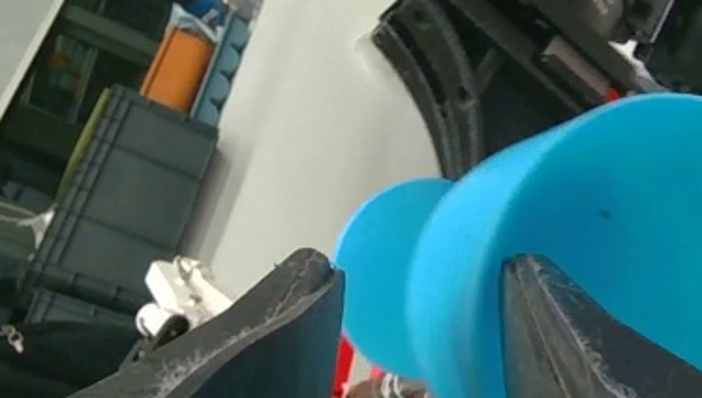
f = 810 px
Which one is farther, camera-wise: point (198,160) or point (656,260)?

Point (198,160).

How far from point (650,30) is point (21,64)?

2.73 meters.

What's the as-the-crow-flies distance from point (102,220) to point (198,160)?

0.32 meters.

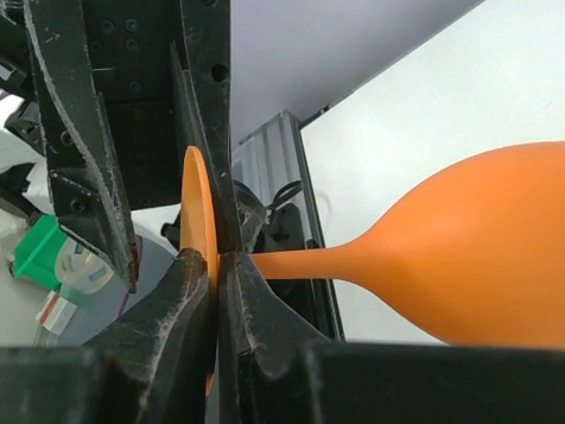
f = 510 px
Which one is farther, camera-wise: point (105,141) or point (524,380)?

Point (105,141).

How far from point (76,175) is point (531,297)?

0.17 meters.

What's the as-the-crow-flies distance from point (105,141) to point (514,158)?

0.14 meters.

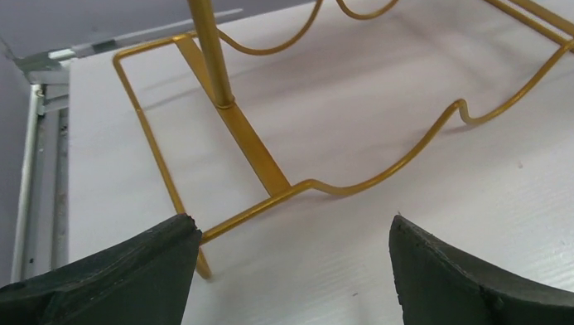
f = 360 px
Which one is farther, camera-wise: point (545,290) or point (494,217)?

Point (494,217).

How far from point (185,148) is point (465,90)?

0.22 meters.

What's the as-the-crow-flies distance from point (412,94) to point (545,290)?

0.22 meters.

